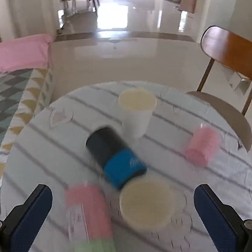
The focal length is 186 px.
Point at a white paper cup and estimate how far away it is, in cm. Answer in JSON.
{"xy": [136, 112], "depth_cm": 32.9}
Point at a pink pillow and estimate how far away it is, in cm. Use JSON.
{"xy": [16, 55], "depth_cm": 111.3}
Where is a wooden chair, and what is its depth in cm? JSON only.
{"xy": [237, 62], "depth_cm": 74.4}
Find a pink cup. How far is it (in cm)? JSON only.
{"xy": [202, 146], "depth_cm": 32.5}
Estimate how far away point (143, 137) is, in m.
0.40
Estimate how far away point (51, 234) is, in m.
0.26
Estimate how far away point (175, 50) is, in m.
2.27
